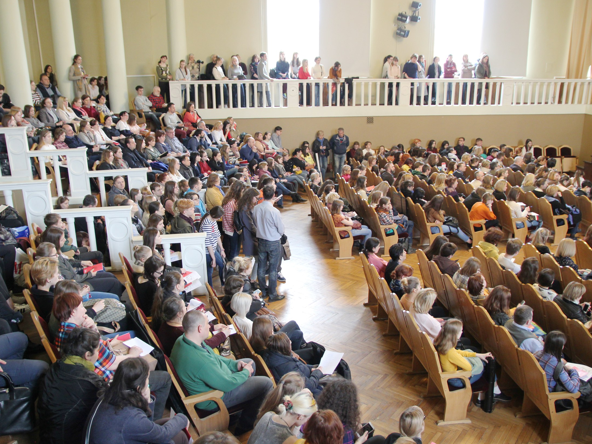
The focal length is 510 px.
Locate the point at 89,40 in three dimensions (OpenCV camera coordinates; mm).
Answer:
(-5246, -4601, 12756)

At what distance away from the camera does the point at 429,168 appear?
399 inches

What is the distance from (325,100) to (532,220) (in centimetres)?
683

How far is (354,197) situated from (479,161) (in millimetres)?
4209

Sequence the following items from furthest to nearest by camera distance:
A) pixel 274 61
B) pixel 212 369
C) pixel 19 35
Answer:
pixel 274 61, pixel 19 35, pixel 212 369

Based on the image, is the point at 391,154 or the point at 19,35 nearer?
the point at 19,35

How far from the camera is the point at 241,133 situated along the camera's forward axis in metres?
12.4

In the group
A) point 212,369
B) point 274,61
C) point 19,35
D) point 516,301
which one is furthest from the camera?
point 274,61

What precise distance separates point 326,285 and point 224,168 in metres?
4.36

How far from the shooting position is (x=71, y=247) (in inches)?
199

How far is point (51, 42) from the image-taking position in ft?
40.4

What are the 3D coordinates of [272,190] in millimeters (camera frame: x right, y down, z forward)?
(-254, -344, 5539)

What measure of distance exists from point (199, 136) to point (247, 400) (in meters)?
7.70

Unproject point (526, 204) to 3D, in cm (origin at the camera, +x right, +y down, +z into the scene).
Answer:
(376, -29, 828)

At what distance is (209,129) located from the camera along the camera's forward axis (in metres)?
11.7

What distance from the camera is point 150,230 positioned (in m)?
4.88

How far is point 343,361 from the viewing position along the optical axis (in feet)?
13.1

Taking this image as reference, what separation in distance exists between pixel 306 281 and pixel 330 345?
5.34ft

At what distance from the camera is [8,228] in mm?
5045

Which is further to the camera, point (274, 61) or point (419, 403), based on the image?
point (274, 61)

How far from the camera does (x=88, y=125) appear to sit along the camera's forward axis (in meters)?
7.77

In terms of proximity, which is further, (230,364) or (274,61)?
(274,61)

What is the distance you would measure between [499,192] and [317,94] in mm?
6280
